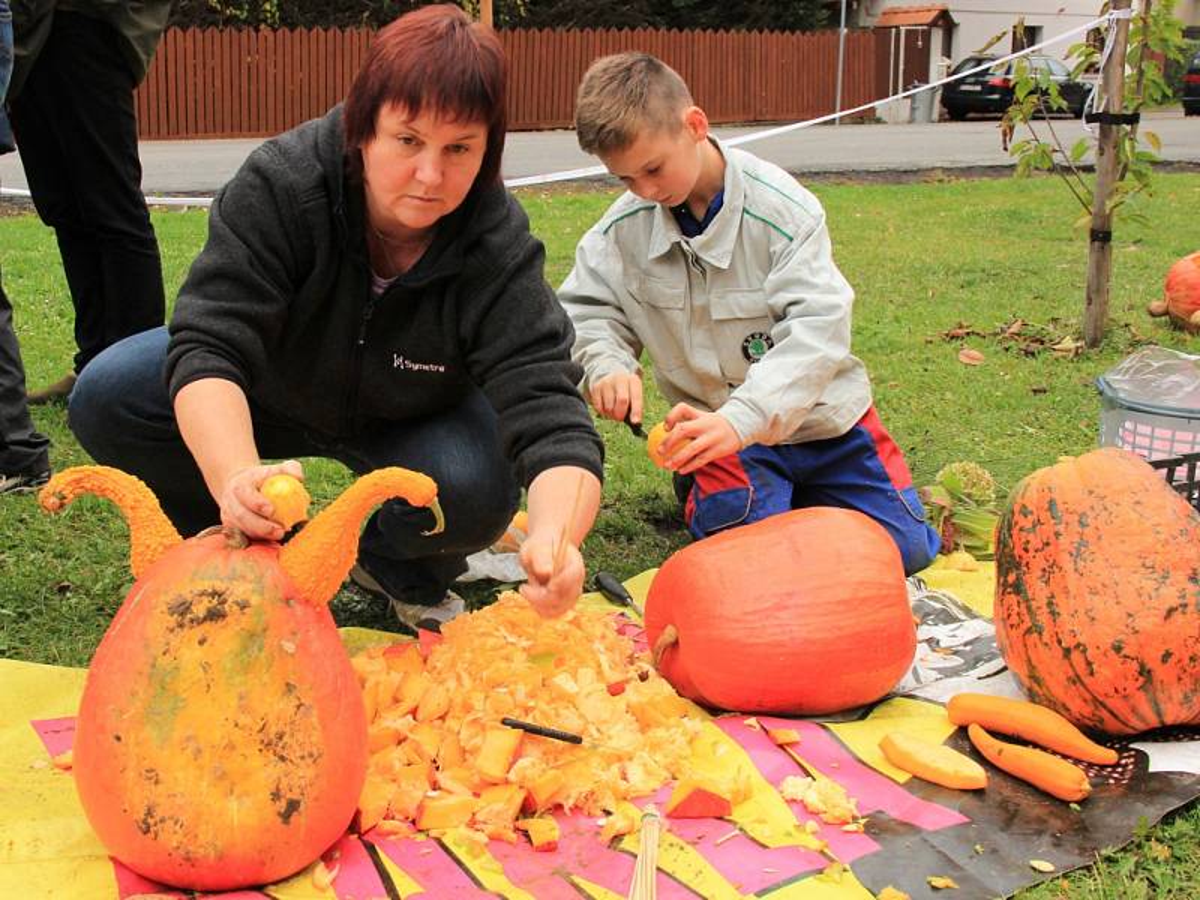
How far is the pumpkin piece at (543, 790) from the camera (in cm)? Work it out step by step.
Opposite edges: (556, 769), (530, 811)
Physical size ≈ 8.5 cm
Size in the image = √((556 - 530)² + (811 - 769)²) = 49 px
Focal length ≈ 1320 px
Distance from the camera = focal length × physical size / size in the image = 1320 × 8.5 / 49 = 229.0 cm
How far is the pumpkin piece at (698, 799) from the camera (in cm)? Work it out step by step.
Opposite edges: (667, 802), (732, 802)
Physical size ≈ 11.5 cm
Size in the image = 732 - 667 = 65 px
Distance from the camera = focal length × physical size / size in the image = 1320 × 11.5 / 65 = 233.5 cm
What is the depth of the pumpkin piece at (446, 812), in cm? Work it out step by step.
Opposite edges: (418, 811), (474, 811)
Physical size ≈ 9.7 cm
Size in the image = 474 - 418 = 56 px
Distance from the camera = focal length × physical size / size in the image = 1320 × 9.7 / 56 = 228.6 cm
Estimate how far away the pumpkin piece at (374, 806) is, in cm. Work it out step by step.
Opposite edges: (382, 775), (360, 831)
Physical size ≈ 10.4 cm
Size in the image = √((382 - 360)² + (831 - 775)²) = 60 px
Distance from the camera = focal length × physical size / size in the image = 1320 × 10.4 / 60 = 228.8 cm
